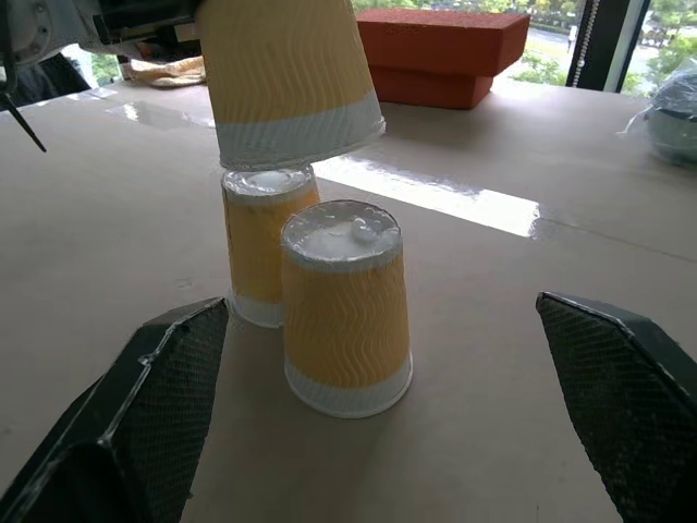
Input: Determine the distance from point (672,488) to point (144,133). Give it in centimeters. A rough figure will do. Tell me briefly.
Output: The distance is about 60 cm.
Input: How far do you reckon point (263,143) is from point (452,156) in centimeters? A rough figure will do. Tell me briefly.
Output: Straight line: 30 cm.
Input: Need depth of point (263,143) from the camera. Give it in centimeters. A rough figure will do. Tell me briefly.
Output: Its depth is about 18 cm.
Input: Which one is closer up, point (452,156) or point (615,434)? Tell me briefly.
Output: I'd say point (615,434).
